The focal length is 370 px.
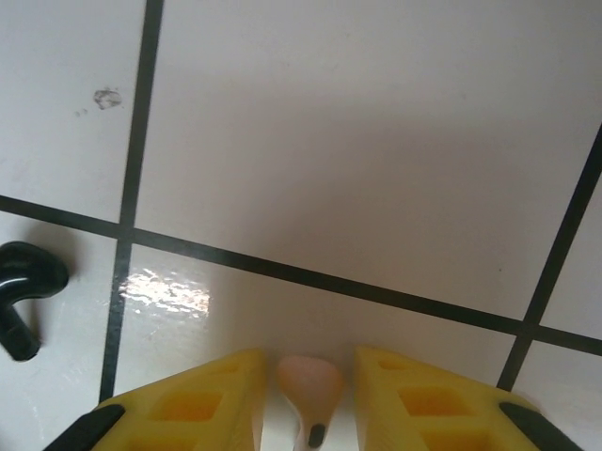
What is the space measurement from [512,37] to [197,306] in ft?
0.30

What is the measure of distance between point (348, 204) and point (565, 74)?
2.04 inches

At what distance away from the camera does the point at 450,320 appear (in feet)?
0.29

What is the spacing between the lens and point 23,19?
81mm

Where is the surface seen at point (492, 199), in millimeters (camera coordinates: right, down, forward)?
(43, -7, 82)

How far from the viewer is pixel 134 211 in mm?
89

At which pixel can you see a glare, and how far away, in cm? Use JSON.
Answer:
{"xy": [168, 291], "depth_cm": 9.3}

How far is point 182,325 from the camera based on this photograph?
0.09 metres

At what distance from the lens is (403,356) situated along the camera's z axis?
0.08 metres

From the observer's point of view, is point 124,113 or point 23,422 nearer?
point 124,113

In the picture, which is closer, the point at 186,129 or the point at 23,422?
the point at 186,129

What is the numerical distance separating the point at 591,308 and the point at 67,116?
130mm

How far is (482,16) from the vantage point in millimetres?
75

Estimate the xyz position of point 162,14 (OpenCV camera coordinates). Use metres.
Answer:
(-0.030, -0.046, 0.079)

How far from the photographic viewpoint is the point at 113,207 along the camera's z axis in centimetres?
8.9

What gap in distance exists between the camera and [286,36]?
0.256 ft

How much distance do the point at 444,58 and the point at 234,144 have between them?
0.158ft

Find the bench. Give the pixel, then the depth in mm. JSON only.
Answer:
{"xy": [377, 141], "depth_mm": 81}

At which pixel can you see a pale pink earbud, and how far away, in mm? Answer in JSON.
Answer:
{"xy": [309, 384], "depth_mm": 90}
